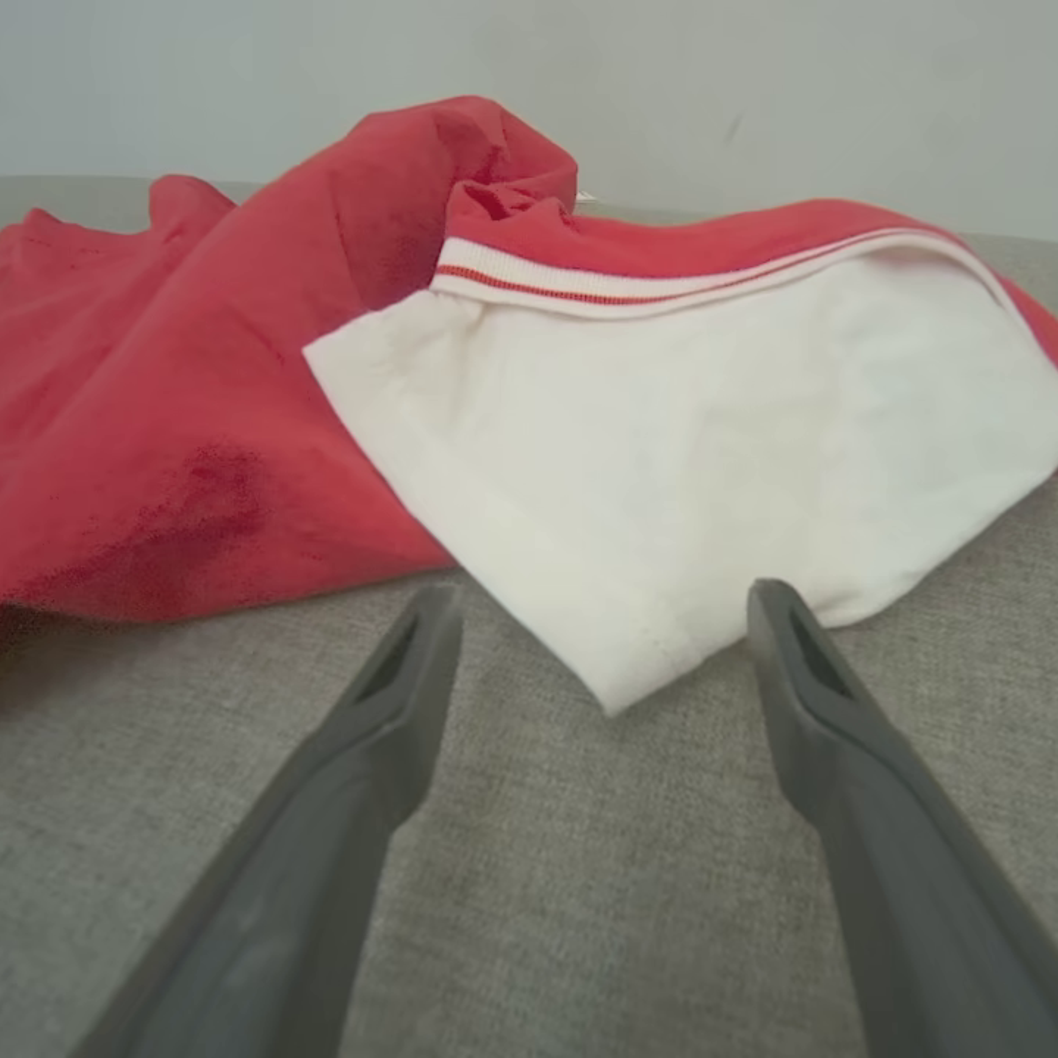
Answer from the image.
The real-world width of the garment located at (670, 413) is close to 12 centimeters.
